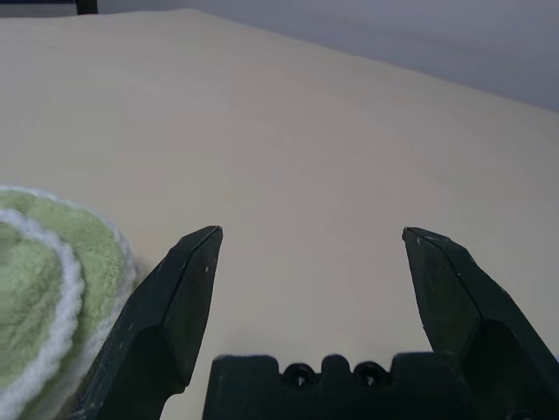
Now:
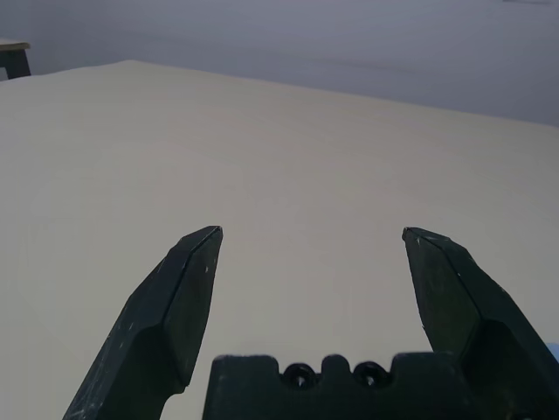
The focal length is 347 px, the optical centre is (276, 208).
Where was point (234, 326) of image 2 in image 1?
[270, 260]
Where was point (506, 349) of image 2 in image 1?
on the gripper
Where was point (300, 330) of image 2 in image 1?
[333, 277]
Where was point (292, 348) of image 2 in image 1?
[321, 291]
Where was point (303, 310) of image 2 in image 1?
[338, 260]
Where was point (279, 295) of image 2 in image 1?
[317, 242]
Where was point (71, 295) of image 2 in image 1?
[126, 200]
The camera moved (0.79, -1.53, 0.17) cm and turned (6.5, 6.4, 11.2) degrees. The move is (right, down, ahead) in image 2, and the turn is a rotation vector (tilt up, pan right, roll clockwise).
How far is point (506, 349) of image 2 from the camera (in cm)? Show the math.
In image 1: it moves with the camera, so can't triangulate
Depth by eye: about 7.6 cm
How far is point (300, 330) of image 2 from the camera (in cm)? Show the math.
In image 1: (333, 277)
Lens distortion: small
With the camera's turn undone = (333, 277) rotated by (-6.5, -6.4, -11.2) degrees = (311, 309)
Shift in y = 309 - 330 = -21 px
Pixels from centre = 309 - 208 = 101 px
Depth = (focal length * move down - pixels from centre * move ahead) / shift = (347 * (-1.53) - 101 * 0.17) / (-21) = (-530.91 - 17.17) / (-21) = -548.08 / (-21) = 26.1 cm
